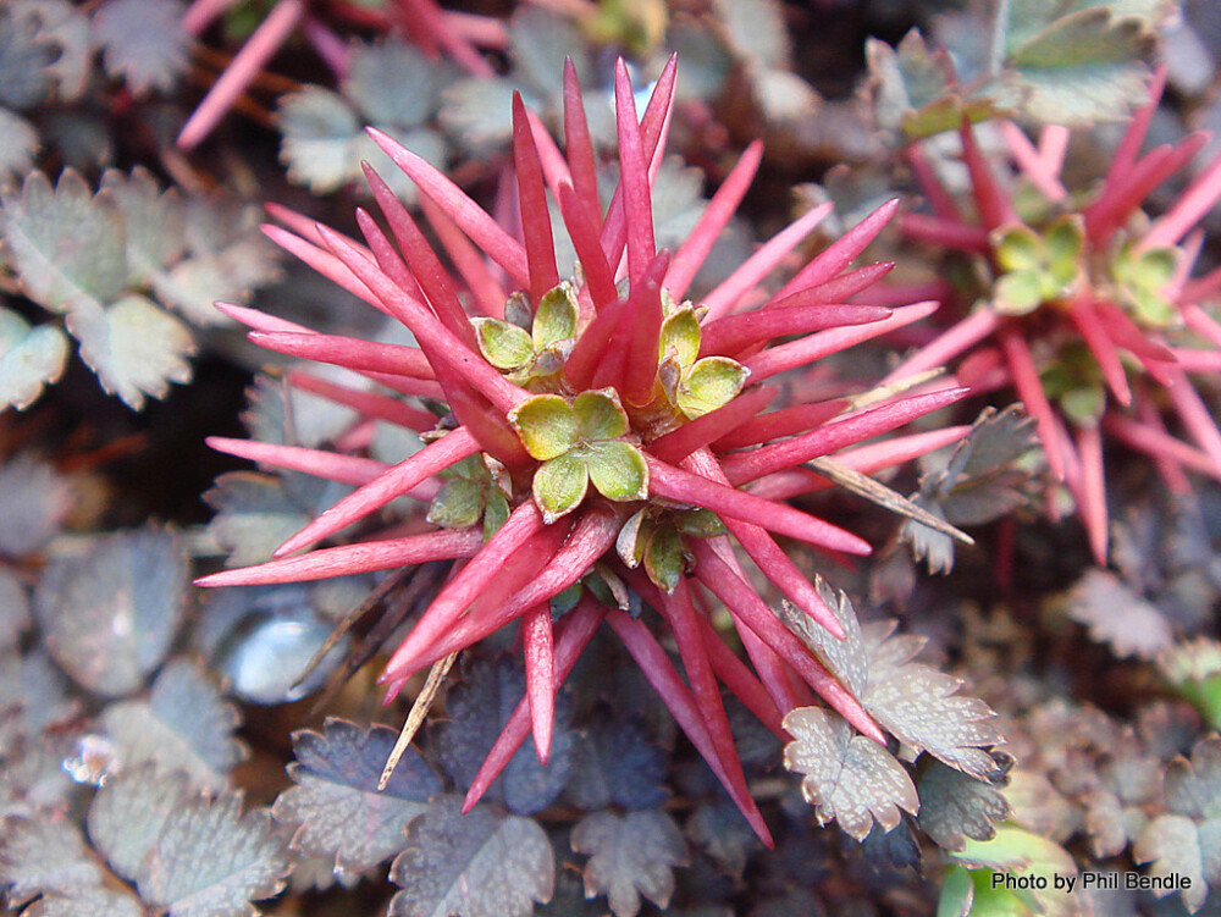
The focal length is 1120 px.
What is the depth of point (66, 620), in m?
0.046
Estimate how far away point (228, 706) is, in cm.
4.4
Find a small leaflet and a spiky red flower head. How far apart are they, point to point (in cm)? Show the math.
Small leaflet: at (901, 686), depth: about 3.7 cm
Spiky red flower head: at (598, 426), depth: about 3.3 cm
Gap across the image: about 1.3 cm
Depth gap = 3.7 - 3.3 = 0.4 cm
Distance = sqrt(gap across the image^2 + depth gap^2) = sqrt(1.3^2 + 0.4^2) = 1.4 cm
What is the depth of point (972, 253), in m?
0.047
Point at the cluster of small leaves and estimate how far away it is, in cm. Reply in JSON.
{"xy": [898, 710], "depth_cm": 3.6}
